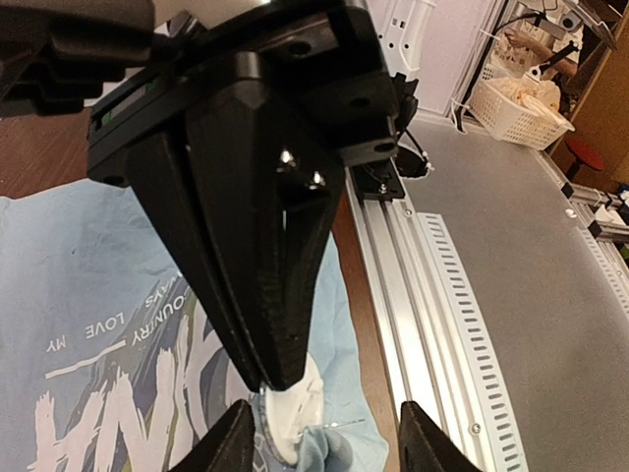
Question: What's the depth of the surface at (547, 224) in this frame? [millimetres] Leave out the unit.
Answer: 480

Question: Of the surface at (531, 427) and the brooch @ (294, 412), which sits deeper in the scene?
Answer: surface at (531, 427)

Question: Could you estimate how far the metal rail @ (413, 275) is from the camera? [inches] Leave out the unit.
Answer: 14.1

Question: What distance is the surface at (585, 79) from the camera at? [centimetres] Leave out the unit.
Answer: 184.2

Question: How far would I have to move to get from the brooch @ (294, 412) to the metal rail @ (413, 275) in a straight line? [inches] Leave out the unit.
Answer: 11.4

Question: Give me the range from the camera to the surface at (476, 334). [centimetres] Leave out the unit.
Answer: 32.0

